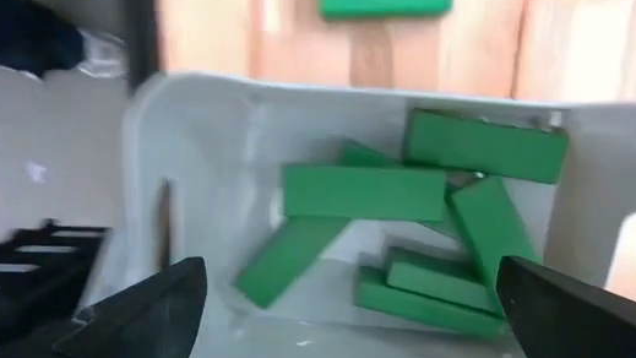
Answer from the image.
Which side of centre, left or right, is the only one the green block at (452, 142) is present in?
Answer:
right
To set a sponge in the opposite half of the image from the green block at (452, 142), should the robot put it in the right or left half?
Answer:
left
